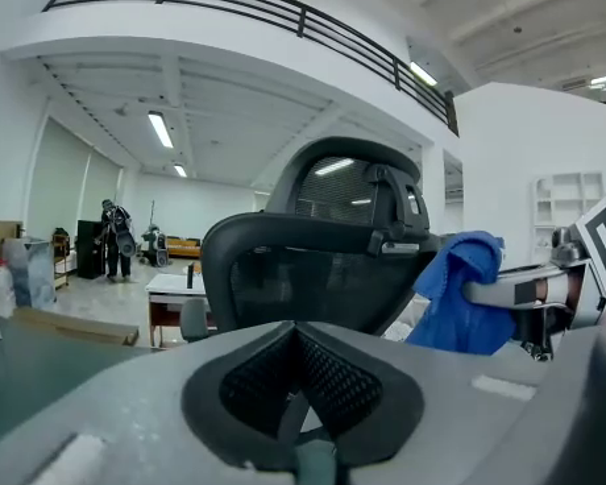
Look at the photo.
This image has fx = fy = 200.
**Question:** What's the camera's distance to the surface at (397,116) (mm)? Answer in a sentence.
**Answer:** The range from the camera to the surface at (397,116) is 1973 mm.

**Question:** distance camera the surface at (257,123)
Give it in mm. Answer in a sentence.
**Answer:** From the lens, the surface at (257,123) is about 2758 mm away.

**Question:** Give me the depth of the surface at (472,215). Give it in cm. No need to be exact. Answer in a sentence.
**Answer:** The distance between the lens and the surface at (472,215) is 272 cm.

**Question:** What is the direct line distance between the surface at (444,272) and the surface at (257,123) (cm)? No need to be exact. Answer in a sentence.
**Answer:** As the crow flies, the surface at (444,272) to the surface at (257,123) is 332 cm.

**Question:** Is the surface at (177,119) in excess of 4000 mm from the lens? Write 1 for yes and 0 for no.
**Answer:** 0

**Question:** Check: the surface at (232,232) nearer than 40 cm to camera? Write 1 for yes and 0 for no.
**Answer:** 1

